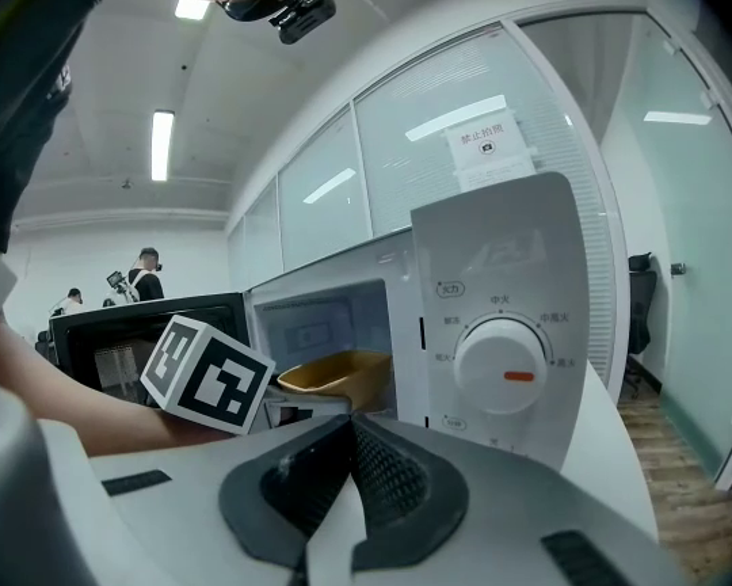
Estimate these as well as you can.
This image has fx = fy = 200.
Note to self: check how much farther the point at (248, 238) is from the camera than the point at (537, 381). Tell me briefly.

I'd say 93.5 inches.

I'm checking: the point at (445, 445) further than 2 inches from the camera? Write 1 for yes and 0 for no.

1

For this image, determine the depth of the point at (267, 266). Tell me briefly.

About 81.6 inches from the camera.

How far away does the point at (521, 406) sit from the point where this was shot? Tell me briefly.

That's 2.6 inches.

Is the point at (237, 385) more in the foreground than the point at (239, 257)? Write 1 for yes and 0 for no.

1

